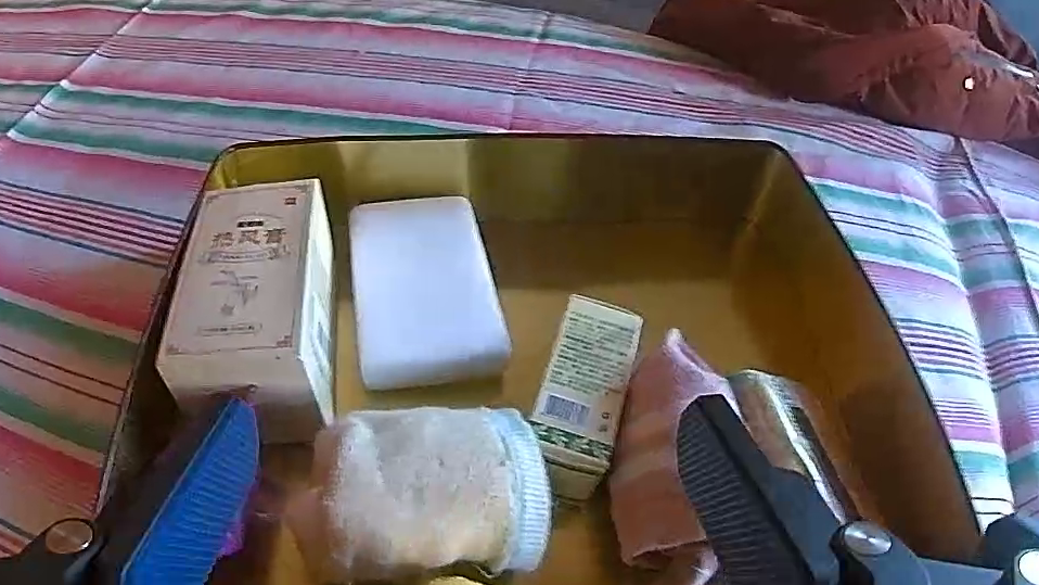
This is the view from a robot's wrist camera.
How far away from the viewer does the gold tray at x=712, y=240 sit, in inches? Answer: 13.0 inches
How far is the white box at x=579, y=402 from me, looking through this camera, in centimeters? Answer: 22.3 centimeters
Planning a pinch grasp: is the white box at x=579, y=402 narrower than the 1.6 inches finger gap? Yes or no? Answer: Yes
